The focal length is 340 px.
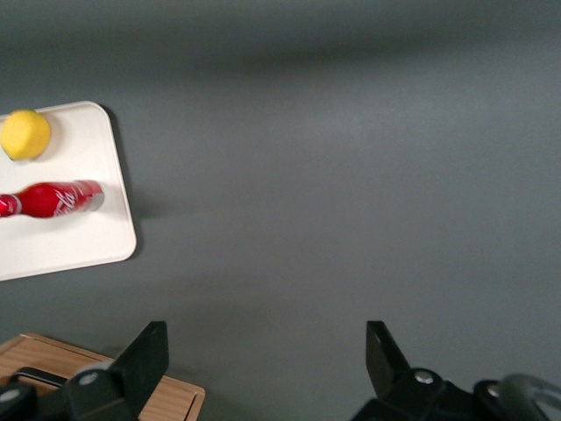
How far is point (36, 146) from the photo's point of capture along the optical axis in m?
0.532

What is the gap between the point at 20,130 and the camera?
1.675 ft

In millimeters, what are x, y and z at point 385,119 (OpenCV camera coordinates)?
(165, -149, 552)

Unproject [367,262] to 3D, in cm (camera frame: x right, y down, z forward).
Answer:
(14.2, 8.9, 57.7)

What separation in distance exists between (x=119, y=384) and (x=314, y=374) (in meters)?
0.557

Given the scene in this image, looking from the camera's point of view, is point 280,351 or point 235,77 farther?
point 280,351

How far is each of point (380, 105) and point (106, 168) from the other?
1.525 feet

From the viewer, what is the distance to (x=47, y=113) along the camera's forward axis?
54.9 cm

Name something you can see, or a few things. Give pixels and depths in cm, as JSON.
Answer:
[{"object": "tray", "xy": [84, 242], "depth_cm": 57.2}, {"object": "bottle", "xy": [54, 200], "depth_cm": 42.9}]

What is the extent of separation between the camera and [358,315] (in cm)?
58.8

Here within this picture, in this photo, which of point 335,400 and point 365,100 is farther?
point 335,400

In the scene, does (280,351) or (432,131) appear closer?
(432,131)

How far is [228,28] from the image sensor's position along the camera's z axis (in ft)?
1.757

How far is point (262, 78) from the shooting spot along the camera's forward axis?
545 mm

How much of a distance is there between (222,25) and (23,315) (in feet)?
1.969

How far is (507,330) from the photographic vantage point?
592mm

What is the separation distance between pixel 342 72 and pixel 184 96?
259 millimetres

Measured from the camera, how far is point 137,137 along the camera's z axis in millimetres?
554
